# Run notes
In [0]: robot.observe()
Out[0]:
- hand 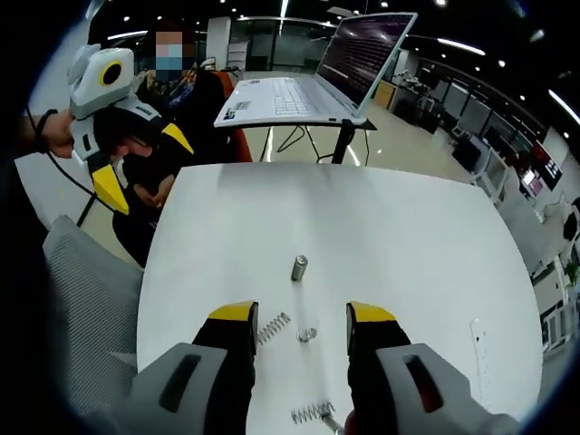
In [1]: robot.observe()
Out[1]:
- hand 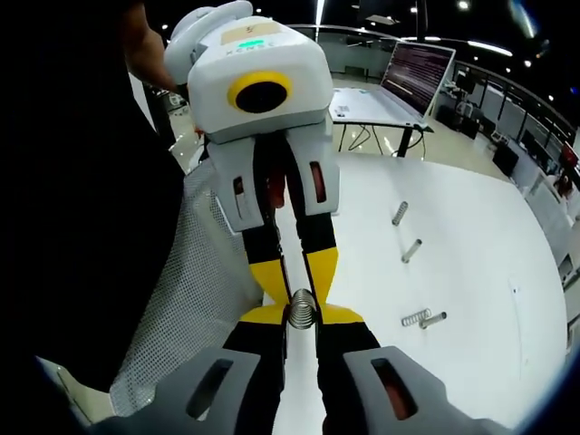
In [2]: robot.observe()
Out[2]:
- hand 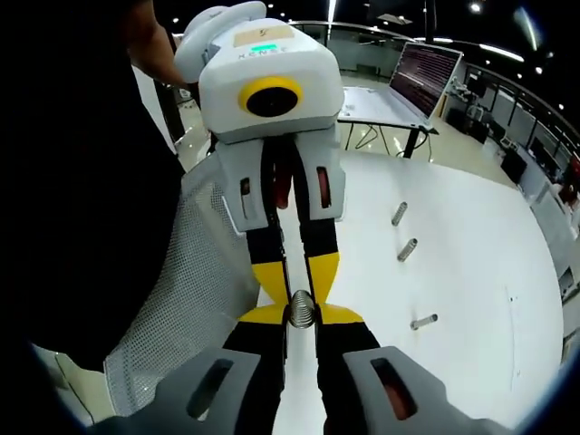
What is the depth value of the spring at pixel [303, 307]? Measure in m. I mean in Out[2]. 0.117
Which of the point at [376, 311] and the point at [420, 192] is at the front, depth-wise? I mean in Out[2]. point at [376, 311]
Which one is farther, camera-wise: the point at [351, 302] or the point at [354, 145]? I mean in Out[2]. point at [354, 145]
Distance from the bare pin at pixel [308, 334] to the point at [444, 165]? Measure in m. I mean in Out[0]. 3.630
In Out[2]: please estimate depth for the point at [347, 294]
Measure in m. 0.275
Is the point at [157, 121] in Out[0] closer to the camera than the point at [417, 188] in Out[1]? yes
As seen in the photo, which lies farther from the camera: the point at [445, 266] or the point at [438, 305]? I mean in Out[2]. point at [445, 266]
